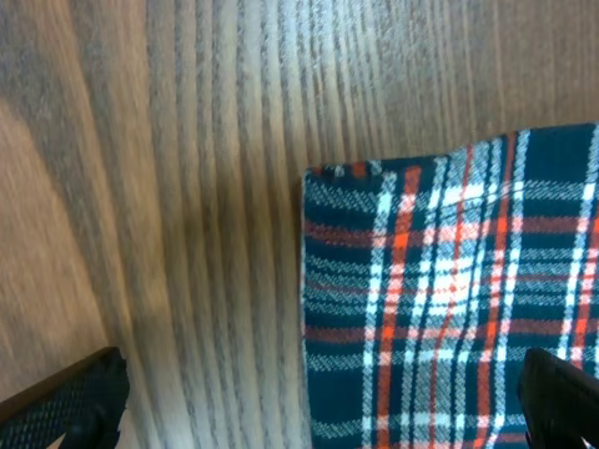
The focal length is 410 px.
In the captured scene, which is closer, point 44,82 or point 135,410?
point 44,82

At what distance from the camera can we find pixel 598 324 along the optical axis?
0.139m

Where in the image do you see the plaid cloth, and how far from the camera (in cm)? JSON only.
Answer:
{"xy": [513, 275], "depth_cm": 13.4}

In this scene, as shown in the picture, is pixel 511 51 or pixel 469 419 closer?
pixel 511 51

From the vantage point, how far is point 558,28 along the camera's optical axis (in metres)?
0.119

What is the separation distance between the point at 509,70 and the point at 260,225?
9.3 centimetres

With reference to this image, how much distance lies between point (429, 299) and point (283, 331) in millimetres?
52

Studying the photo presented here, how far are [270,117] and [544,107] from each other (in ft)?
0.289

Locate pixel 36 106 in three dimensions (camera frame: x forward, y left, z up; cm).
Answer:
(12.5, 7.8, 3.5)

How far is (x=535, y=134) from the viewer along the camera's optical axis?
0.125 metres

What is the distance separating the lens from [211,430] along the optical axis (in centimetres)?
15.4

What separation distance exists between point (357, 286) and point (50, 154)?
0.105 metres

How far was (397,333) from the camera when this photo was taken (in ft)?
0.455

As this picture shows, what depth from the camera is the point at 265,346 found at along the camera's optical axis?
14.5 centimetres

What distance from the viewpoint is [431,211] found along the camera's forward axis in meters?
0.127

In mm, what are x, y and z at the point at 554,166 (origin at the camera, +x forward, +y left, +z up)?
(125, -83, 19)

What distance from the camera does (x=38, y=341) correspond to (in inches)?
5.68
